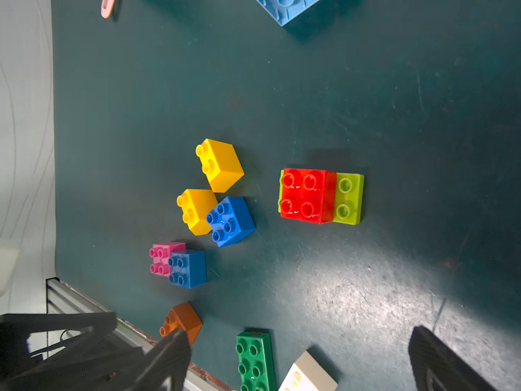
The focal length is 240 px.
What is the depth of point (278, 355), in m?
0.203
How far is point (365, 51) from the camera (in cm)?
16.4
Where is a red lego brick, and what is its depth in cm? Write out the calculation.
Position in the image: (308, 186)
Edge pixels: (281, 193), (334, 198)
Size in the image = √((334 - 281)² + (198 - 193)²) = 53 px
Actual size ≈ 3.8 cm
Distance = focal length · actual size / size in the image = 240 · 3.8 / 53 = 17.2 cm
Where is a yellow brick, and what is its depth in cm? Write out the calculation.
Position in the image: (221, 167)
Edge pixels: (202, 171), (237, 156)
Size in the image = √((237 - 202)² + (171 - 156)²) = 38 px
Actual size ≈ 3.3 cm
Distance = focal length · actual size / size in the image = 240 · 3.3 / 38 = 20.8 cm
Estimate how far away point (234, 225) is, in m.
0.202
